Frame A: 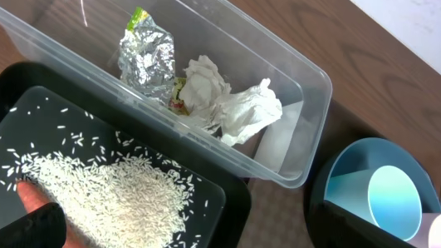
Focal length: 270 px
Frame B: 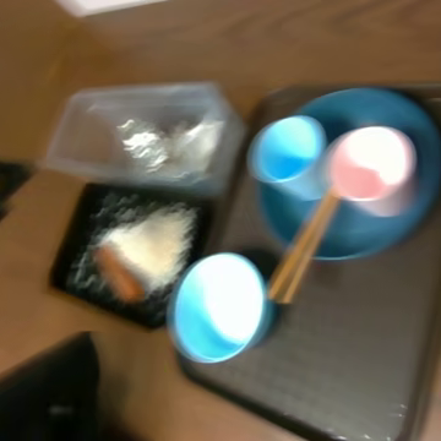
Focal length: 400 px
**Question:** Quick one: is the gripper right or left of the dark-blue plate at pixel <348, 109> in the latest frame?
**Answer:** left

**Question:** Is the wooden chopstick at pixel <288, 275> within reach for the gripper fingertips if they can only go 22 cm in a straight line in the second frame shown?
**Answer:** no

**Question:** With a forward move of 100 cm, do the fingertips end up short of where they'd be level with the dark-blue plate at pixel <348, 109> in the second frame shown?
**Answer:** no

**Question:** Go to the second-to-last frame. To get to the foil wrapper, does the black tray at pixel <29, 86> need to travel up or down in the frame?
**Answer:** up

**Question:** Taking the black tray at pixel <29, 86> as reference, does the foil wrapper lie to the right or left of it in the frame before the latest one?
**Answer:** right

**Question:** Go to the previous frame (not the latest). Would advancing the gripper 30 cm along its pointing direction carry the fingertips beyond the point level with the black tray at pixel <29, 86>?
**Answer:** yes

